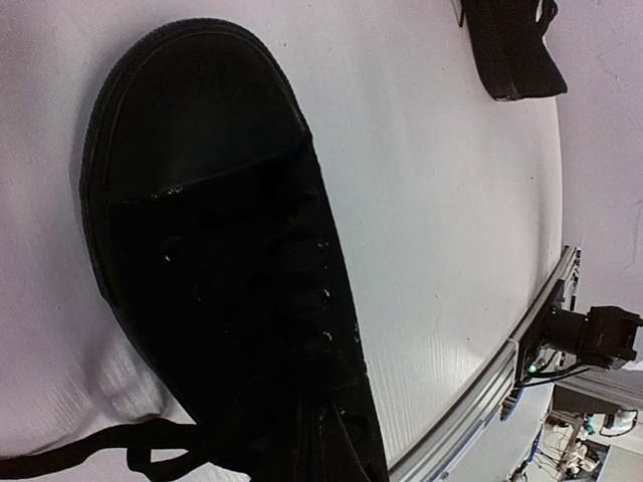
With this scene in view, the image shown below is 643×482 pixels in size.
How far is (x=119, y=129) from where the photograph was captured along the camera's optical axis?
3.23 inches

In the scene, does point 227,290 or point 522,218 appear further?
point 522,218

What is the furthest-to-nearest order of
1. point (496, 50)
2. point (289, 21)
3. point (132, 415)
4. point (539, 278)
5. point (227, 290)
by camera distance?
point (539, 278) → point (496, 50) → point (289, 21) → point (132, 415) → point (227, 290)

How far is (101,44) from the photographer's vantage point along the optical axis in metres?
0.10

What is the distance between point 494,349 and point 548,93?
0.28 metres

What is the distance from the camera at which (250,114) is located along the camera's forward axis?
9.8 centimetres

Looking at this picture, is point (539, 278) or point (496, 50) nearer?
point (496, 50)

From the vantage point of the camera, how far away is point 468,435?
1.058 ft

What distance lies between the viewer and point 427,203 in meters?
0.22

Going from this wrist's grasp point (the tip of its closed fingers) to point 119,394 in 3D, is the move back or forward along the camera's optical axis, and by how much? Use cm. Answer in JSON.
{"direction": "forward", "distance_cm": 2.5}

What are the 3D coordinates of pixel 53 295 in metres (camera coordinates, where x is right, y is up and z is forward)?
(-0.097, -0.023, 0.101)

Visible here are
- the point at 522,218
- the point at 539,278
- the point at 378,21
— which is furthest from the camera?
the point at 539,278

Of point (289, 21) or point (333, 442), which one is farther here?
point (289, 21)

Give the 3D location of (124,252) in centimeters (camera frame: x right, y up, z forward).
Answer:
(-5.5, -0.5, 9.0)

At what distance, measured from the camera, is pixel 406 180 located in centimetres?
20.8

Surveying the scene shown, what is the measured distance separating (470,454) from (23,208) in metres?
0.51

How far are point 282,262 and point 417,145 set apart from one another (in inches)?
5.80

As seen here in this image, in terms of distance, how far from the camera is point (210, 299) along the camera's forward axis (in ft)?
0.33

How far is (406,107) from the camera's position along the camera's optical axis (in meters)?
0.20

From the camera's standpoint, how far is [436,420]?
0.29m

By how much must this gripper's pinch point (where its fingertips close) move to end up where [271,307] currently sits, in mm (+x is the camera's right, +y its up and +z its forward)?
(-13, 29, 11)

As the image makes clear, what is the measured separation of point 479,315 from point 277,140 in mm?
288

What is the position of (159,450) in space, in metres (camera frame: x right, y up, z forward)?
(-0.073, -0.103, 0.129)

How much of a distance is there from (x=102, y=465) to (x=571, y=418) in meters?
3.27

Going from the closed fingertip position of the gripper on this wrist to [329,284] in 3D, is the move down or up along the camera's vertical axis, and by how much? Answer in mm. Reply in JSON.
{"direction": "up", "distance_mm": 34}

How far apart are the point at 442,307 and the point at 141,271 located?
22.8 centimetres

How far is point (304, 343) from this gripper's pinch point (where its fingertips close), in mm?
23
